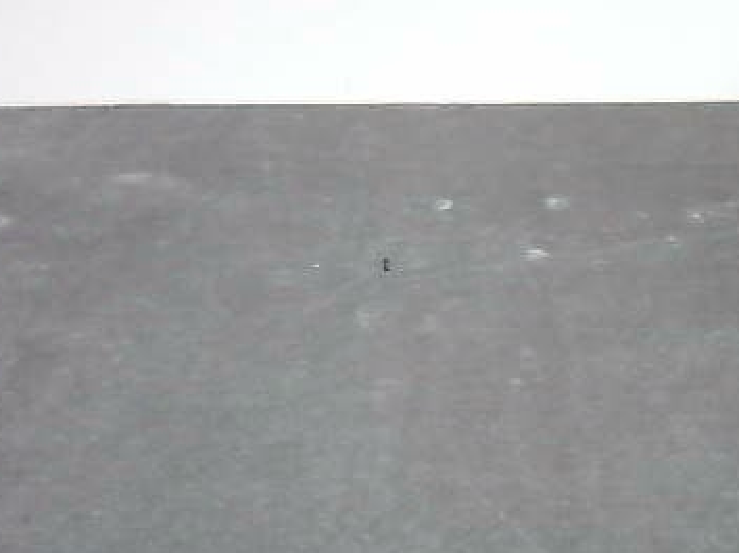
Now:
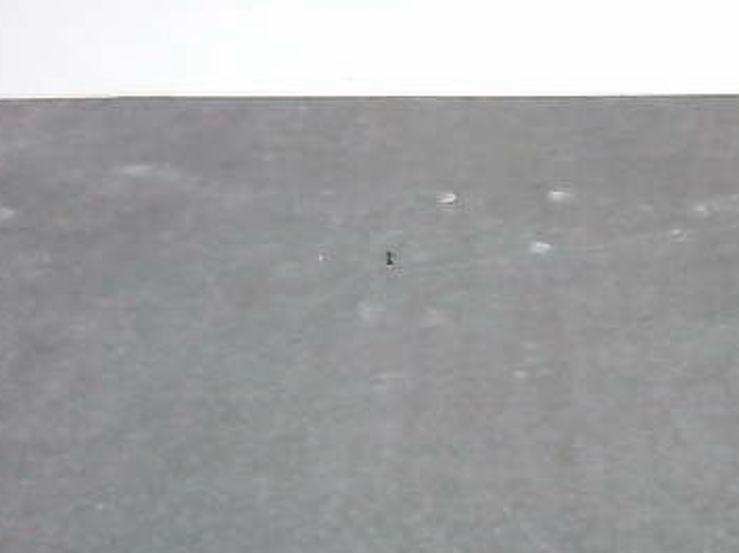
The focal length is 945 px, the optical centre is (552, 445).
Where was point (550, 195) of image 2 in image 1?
[546, 202]
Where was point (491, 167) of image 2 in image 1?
[488, 175]
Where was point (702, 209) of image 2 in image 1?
[698, 216]
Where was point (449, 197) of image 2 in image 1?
[446, 204]
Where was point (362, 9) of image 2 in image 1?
[359, 17]
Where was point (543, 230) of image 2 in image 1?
[540, 237]
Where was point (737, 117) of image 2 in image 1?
[733, 125]
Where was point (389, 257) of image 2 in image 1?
[386, 264]
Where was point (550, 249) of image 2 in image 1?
[546, 256]
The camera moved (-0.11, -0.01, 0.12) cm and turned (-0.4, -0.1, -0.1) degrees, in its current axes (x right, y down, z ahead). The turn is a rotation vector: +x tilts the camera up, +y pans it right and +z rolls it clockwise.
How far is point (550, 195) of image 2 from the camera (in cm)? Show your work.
Same point in image 1: (546, 202)
Lens distortion: small
Without the rotation = (546, 202) rotated by (0.4, 0.1, 0.1) degrees = (548, 195)
Shift in x = 548 - 550 = -2 px, too small to triangulate
Estimated depth: about 53.4 cm
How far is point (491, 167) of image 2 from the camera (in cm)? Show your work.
Same point in image 1: (488, 175)
Lens distortion: small
Without the rotation = (488, 175) rotated by (0.4, 0.1, 0.1) degrees = (490, 168)
Shift in x = 490 - 491 = -1 px, too small to triangulate
Estimated depth: about 56.8 cm
